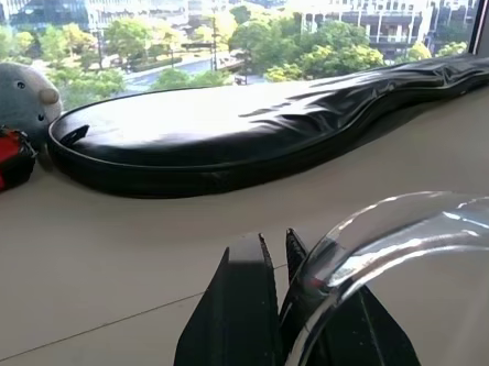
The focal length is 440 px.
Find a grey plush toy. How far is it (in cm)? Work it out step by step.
Pixel: (14, 97)
Edge pixels: (5, 126), (32, 68)
Size in pixels = sqrt((32 - 5)^2 + (126 - 68)^2) = 64 px
Physical size ≈ 5.2 cm
Depth = focal length * physical size / size in pixels = 440 * 5.2 / 64 = 35.8 cm
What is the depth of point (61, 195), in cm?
29.0
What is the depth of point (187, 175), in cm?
27.9
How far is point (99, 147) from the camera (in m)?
0.296
